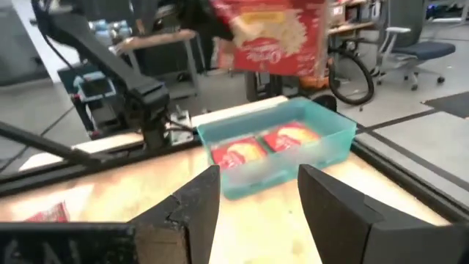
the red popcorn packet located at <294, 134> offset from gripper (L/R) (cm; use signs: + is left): -11
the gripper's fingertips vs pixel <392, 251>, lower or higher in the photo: higher
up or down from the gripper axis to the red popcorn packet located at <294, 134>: down
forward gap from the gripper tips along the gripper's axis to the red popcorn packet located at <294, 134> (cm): 35
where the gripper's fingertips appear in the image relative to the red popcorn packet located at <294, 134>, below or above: below
